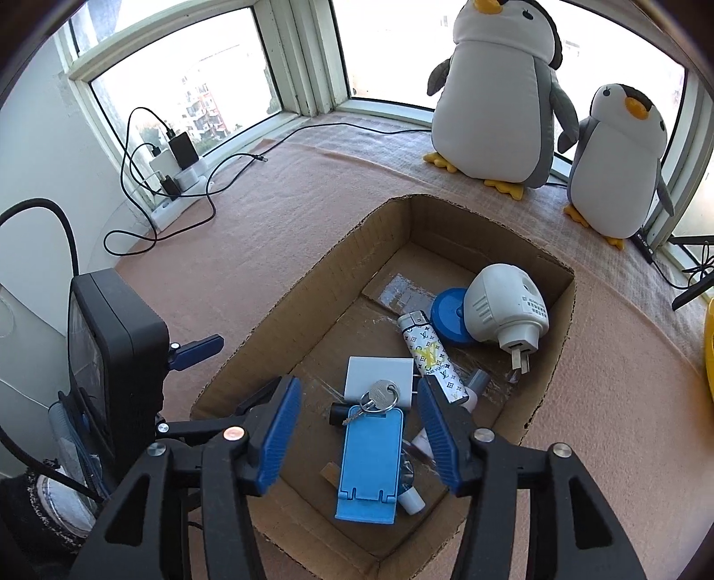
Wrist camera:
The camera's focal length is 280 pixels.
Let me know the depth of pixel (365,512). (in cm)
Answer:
13.2 centimetres.
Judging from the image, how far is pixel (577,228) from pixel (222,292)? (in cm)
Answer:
44.2 centimetres.
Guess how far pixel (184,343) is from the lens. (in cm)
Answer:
25.0 centimetres.
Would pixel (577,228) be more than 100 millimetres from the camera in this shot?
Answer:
Yes.
